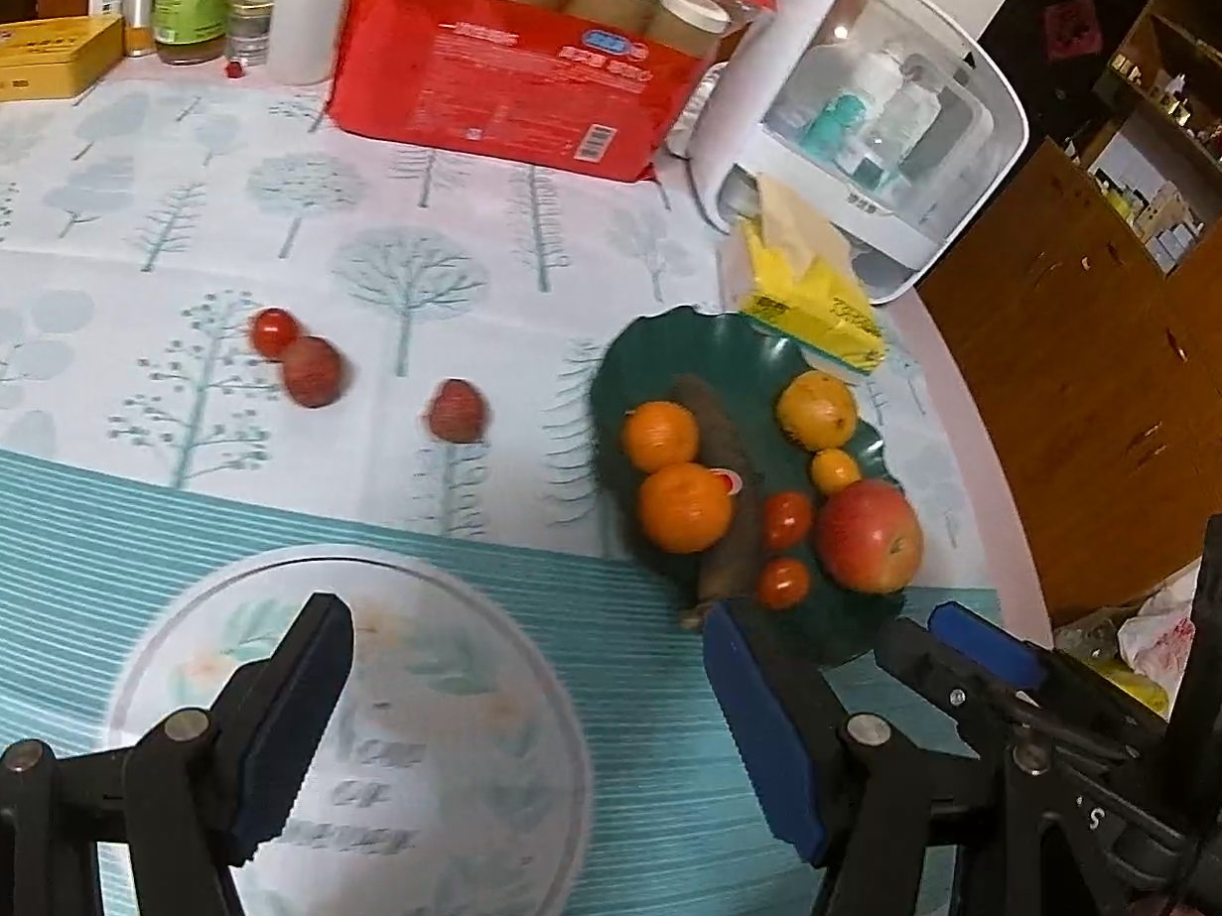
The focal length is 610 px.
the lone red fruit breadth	3.3 cm
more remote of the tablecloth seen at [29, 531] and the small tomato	the small tomato
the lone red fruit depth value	28.8 cm
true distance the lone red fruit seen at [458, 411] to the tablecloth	21.5 cm
